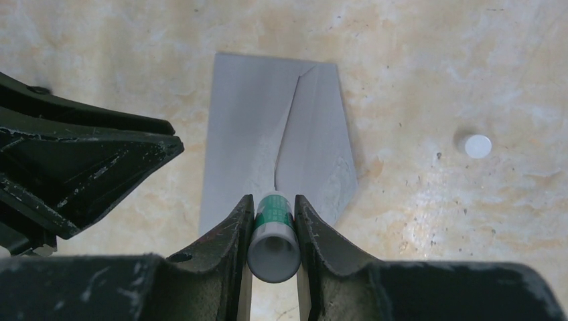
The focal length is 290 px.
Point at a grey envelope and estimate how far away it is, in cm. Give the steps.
Pixel: (278, 147)
Edge pixels: (207, 143), (351, 156)
Size in the image = √((351 - 207)² + (156 - 143)²) = 145 px
Physical size ≈ 15.7 cm
Distance from the camera = focal length × physical size / size in the image = 290 × 15.7 / 145 = 31.4 cm
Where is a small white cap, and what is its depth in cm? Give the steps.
Pixel: (478, 145)
Edge pixels: (477, 134), (477, 158)
Size in the image = 158 - 134 = 24 px
Physical size ≈ 1.9 cm
Distance from the camera = focal length × physical size / size in the image = 290 × 1.9 / 24 = 23.0 cm
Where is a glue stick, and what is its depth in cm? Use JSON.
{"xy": [272, 257], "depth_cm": 11.0}
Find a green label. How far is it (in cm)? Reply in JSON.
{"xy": [274, 210], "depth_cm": 12.8}
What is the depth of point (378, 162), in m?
0.278
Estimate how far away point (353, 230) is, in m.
0.292
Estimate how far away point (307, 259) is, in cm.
9.2
